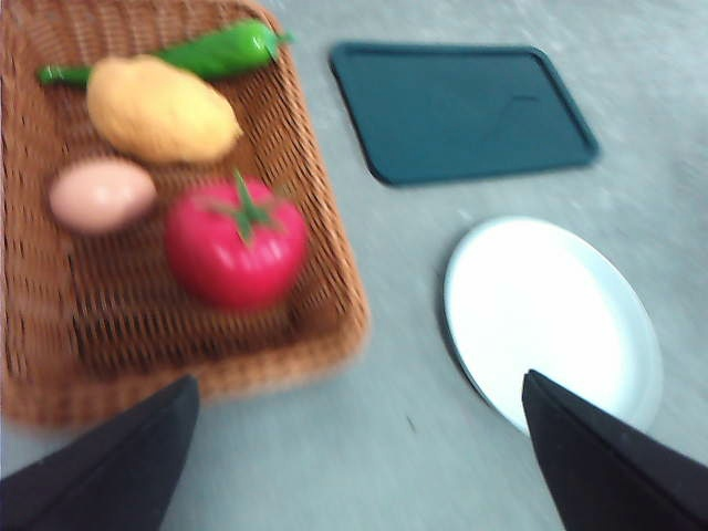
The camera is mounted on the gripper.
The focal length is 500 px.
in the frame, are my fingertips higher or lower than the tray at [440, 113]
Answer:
Lower
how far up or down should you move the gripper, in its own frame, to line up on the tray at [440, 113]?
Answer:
Up 3.9 centimeters
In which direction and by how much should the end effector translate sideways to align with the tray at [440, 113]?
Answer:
Right 7.6 centimeters
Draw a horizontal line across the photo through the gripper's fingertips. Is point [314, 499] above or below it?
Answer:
Below
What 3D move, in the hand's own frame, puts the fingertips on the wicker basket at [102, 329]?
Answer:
Left 15.8 centimeters, then down 7.2 centimeters, then forward 16.8 centimeters
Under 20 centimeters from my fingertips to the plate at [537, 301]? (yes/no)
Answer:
No
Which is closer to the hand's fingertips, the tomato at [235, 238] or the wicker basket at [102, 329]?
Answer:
The tomato
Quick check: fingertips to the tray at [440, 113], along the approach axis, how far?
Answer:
41.1 centimeters
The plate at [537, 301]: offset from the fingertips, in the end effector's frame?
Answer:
Right 14.6 centimeters, then down 10.5 centimeters, then forward 28.1 centimeters
